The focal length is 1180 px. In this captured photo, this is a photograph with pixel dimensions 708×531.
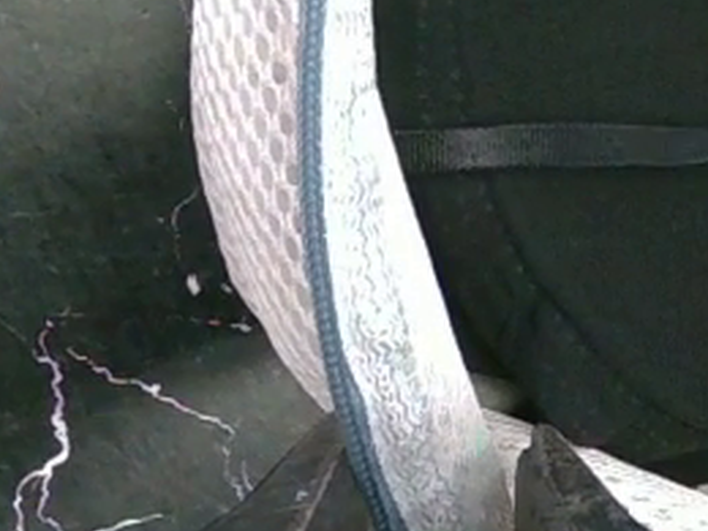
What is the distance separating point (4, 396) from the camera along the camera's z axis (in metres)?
0.23

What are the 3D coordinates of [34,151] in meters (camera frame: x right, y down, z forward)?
(-0.059, -0.021, 0.225)

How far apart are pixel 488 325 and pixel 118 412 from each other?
0.08m

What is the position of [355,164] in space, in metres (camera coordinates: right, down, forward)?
(0.001, -0.012, 0.146)

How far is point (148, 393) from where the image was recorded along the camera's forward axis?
0.24 metres

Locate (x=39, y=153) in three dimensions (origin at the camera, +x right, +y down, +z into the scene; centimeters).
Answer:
(-5.8, -2.1, 22.5)

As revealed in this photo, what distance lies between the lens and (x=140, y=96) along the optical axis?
226 mm

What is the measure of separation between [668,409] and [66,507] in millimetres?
123

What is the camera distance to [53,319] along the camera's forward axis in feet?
0.76

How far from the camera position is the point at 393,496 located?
0.14 m

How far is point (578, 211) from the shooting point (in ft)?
0.76

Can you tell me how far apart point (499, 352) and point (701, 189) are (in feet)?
0.18

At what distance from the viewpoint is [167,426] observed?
0.24 meters

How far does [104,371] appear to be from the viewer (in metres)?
0.24

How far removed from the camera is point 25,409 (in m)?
0.23
